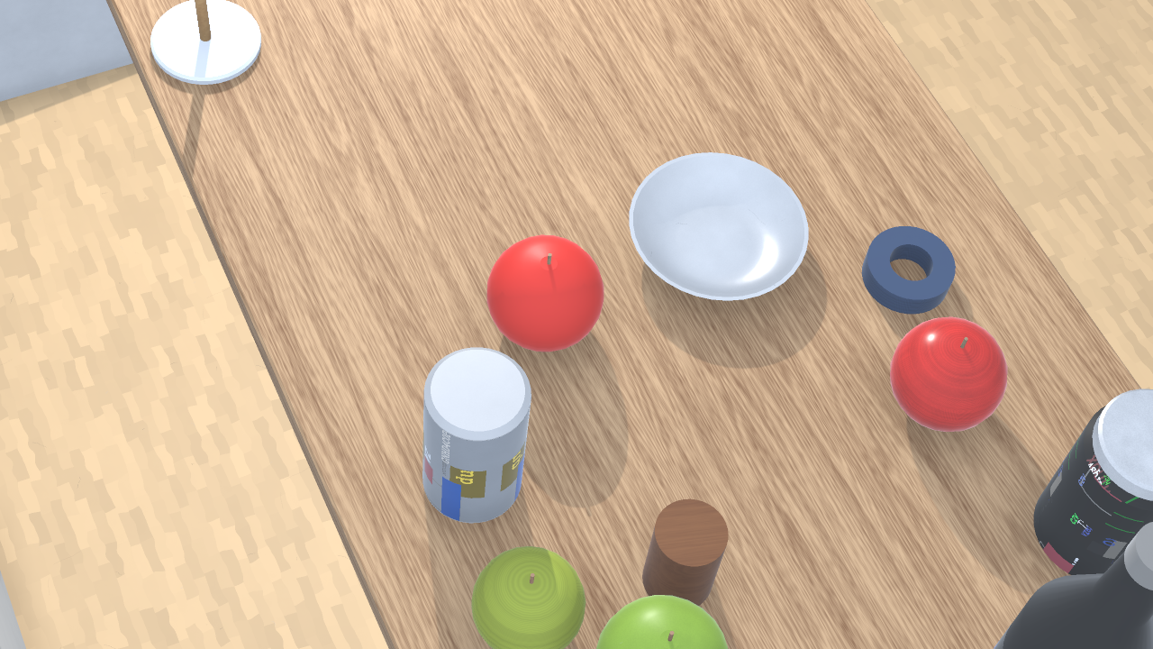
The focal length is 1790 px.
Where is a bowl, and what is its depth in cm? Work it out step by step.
Pixel: (718, 226)
Endpoints: (631, 207), (806, 245)
Apparent size = sqrt((806 - 631)^2 + (245 - 207)^2) = 179 px
Actual size ≈ 13.0 cm
Depth = focal length * actual size / apparent size = 1790 * 13.0 / 179 = 130.0 cm
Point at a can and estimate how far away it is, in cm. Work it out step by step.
Pixel: (475, 434)
Endpoints: (424, 434), (526, 435)
Apparent size = sqrt((526 - 424)^2 + (435 - 434)^2) = 102 px
Actual size ≈ 6.4 cm
Depth = focal length * actual size / apparent size = 1790 * 6.4 / 102 = 112.3 cm
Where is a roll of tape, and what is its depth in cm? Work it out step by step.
Pixel: (903, 288)
Endpoints: (867, 252), (949, 287)
Apparent size = sqrt((949 - 867)^2 + (287 - 252)^2) = 89 px
Actual size ≈ 6.3 cm
Depth = focal length * actual size / apparent size = 1790 * 6.3 / 89 = 126.7 cm
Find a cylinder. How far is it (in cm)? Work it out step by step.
Pixel: (685, 551)
Endpoints: (674, 595), (699, 501)
Apparent size = sqrt((699 - 674)^2 + (595 - 501)^2) = 97 px
Actual size ≈ 6.3 cm
Depth = focal length * actual size / apparent size = 1790 * 6.3 / 97 = 116.3 cm
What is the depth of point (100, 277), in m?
2.36
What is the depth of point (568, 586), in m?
1.10
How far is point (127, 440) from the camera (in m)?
2.24
